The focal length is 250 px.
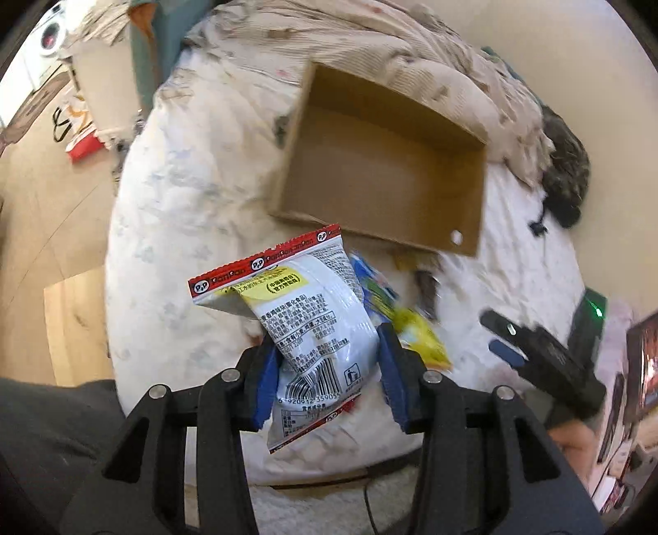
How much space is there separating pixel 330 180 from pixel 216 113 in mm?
241

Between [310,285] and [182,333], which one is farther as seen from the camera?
[182,333]

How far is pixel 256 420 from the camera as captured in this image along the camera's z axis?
0.06 meters

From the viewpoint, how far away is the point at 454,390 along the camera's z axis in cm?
6.4

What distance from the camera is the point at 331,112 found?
0.32 meters

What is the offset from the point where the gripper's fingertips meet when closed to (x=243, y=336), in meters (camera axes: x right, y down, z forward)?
(-0.099, 0.048, 0.136)

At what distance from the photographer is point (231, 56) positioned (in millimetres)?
380

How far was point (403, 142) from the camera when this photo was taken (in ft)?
1.21

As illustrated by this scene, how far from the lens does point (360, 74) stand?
1.509 ft

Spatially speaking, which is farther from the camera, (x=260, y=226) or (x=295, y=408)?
(x=260, y=226)

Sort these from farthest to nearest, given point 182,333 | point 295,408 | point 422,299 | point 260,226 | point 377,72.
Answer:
1. point 377,72
2. point 422,299
3. point 260,226
4. point 182,333
5. point 295,408

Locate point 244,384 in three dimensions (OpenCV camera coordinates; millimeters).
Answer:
(-28, 39, 72)

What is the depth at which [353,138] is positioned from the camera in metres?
0.34

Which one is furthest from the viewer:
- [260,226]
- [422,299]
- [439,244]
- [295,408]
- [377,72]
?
[377,72]

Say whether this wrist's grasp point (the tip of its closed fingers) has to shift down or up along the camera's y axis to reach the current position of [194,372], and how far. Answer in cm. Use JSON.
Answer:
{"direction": "down", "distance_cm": 8.6}

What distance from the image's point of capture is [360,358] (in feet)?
0.33

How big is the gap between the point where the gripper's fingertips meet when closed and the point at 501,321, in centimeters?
17.8

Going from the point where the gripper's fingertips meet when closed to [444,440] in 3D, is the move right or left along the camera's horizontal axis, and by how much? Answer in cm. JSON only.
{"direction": "right", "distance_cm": 2.8}

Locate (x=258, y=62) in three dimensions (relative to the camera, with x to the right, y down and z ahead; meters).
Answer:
(-0.158, -0.441, 0.410)

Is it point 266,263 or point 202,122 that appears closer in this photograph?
point 266,263

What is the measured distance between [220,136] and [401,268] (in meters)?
0.35

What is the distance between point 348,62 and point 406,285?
49.2 centimetres

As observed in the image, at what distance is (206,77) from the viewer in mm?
362

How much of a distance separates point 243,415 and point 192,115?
453 millimetres

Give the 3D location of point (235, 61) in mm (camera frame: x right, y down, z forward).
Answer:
(-205, -434, 386)

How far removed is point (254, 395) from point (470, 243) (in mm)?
360

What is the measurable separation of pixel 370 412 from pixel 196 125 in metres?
0.50
